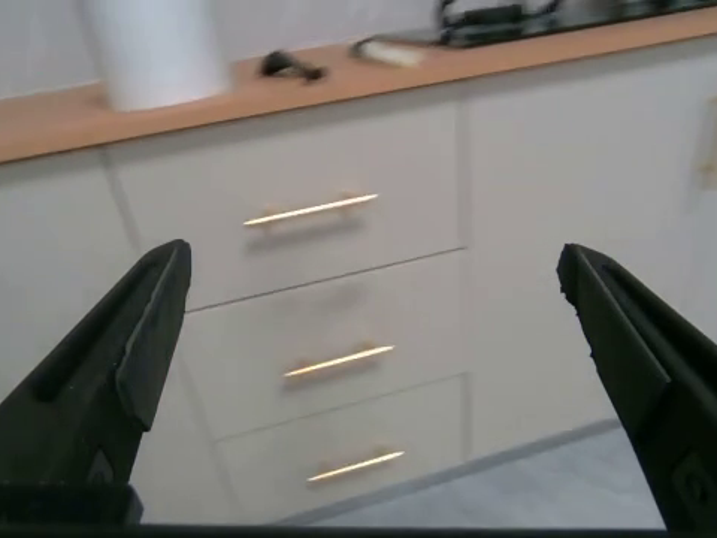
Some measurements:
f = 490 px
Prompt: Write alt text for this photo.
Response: A blurry, tilted view between two black gripper fingers of white drawers with gold handles beneath a wooden countertop.

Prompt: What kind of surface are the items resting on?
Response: A wood-toned countertop

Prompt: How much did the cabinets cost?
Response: Can't tell from the photo

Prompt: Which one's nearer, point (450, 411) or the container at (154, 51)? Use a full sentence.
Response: Out of point (450, 411) and the container at (154, 51), closest to the camera is the container at (154, 51).

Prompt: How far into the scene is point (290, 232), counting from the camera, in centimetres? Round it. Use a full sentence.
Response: The distance from the camera to point (290, 232) is 59 centimetres.

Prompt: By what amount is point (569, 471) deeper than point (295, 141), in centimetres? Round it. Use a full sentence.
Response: With point (295, 141) set to zero depth, point (569, 471) sits at 36 centimetres.

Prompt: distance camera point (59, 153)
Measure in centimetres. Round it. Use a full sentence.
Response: The camera depth at point (59, 153) is 47 centimetres.

